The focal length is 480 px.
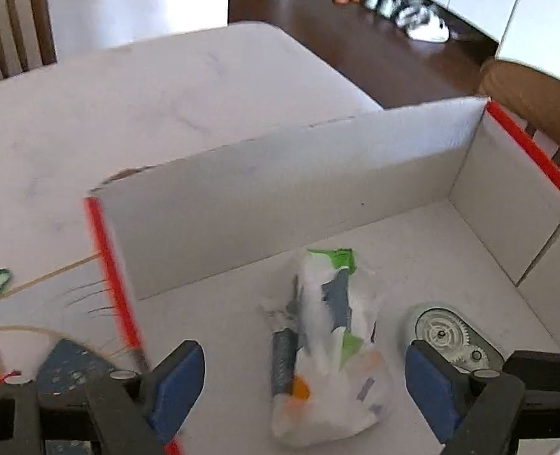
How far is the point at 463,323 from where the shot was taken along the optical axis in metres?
0.302

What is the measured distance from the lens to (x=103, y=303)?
1.036ft

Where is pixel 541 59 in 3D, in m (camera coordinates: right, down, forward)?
(1.056, -0.696, 1.675)

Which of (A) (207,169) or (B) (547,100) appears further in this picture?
(B) (547,100)

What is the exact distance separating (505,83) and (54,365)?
1.917 feet

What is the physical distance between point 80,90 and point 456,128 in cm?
37.3

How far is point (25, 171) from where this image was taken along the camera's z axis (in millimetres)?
388

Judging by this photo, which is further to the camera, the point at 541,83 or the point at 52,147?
the point at 541,83

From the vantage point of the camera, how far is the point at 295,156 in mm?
286

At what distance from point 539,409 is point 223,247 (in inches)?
9.88

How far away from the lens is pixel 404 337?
0.296 metres

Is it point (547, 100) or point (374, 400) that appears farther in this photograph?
point (547, 100)

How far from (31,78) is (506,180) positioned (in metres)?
0.493

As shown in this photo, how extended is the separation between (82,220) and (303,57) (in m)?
0.312

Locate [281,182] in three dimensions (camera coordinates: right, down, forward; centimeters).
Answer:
(0.1, -2.8, 29.6)

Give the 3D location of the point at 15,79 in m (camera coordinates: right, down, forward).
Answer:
(-0.306, -0.172, 0.477)

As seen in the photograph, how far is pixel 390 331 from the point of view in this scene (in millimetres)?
313

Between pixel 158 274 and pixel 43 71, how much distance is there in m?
0.338

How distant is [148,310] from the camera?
310 mm

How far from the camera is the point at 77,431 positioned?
87 millimetres

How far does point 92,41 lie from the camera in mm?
1152

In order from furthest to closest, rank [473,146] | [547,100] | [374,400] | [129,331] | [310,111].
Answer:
[547,100] → [310,111] → [473,146] → [374,400] → [129,331]

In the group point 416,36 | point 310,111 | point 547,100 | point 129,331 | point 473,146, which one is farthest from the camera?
point 416,36
